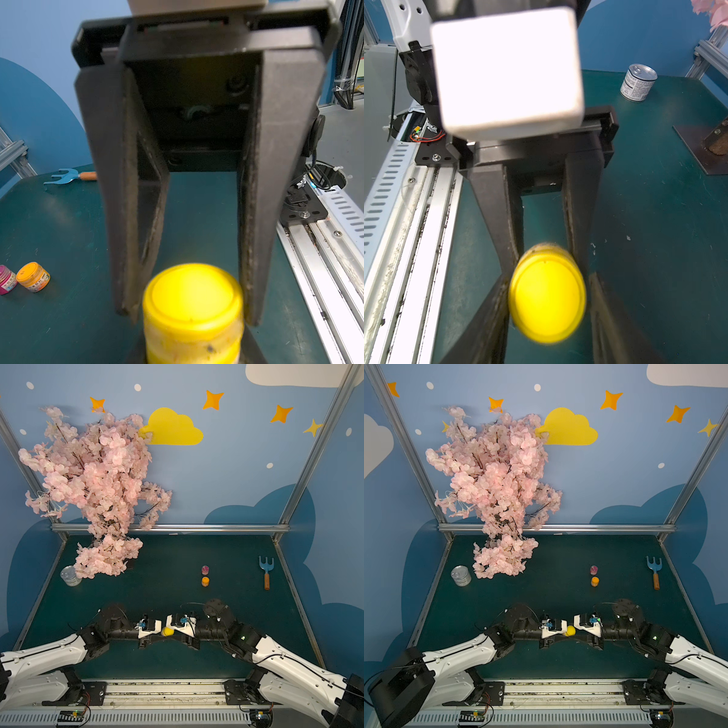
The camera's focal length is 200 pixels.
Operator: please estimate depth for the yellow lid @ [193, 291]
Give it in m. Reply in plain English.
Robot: I'd estimate 0.067 m.
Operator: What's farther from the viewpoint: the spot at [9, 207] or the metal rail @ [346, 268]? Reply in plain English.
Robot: Looks like the spot at [9, 207].
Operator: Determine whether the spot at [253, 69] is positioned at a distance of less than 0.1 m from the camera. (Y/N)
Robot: Y
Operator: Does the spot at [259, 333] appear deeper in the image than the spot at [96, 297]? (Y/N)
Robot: N
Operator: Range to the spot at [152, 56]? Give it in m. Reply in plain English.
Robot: I'd estimate 0.075 m.
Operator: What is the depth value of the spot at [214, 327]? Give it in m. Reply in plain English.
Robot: Estimated at 0.057 m.
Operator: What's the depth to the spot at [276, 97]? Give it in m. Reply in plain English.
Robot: Its depth is about 0.065 m.
